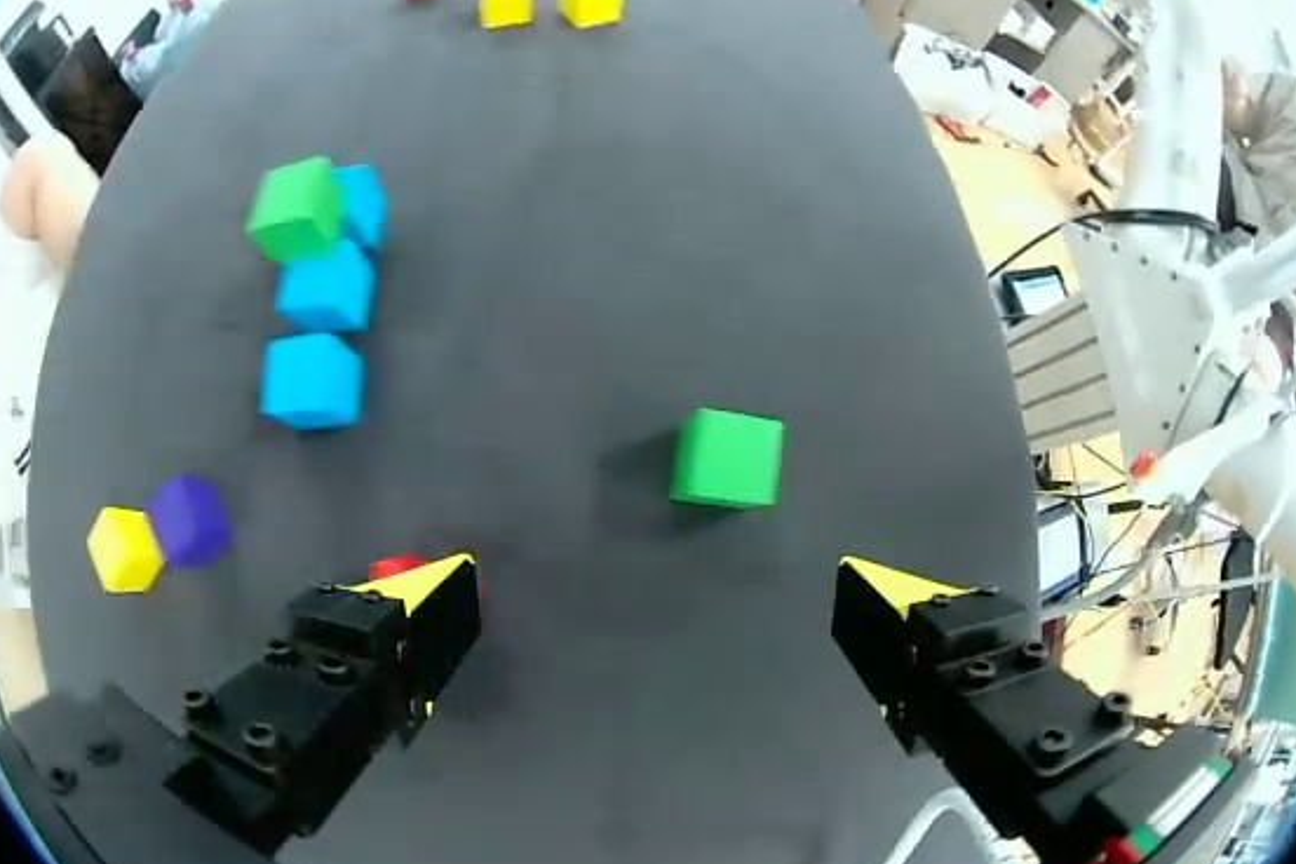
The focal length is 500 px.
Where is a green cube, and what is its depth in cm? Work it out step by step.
Location: (729, 466)
Edge pixels: (722, 506), (734, 413)
Size in pixels = sqrt((734 - 722)^2 + (506 - 413)^2) = 94 px
Physical size ≈ 3.2 cm
Distance from the camera = focal length * physical size / size in pixels = 500 * 3.2 / 94 = 17.0 cm
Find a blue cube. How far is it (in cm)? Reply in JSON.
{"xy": [315, 374], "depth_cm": 15.3}
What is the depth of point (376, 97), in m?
0.229
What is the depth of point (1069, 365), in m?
0.407
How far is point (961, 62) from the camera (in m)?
1.273
